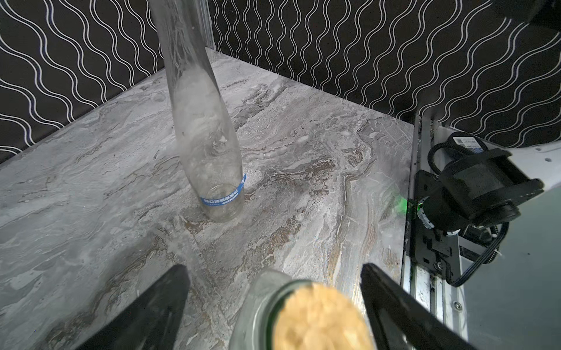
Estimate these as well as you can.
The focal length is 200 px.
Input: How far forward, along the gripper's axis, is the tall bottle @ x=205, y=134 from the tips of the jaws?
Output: 13.1 cm.
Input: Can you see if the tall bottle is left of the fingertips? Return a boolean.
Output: True
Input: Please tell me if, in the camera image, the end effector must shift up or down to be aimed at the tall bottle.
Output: Up.
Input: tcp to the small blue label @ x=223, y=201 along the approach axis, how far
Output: 16.3 cm.
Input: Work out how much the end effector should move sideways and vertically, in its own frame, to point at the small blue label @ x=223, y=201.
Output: Left 7.5 cm, then down 7.9 cm.
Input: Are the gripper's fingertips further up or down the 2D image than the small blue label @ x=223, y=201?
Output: Down.
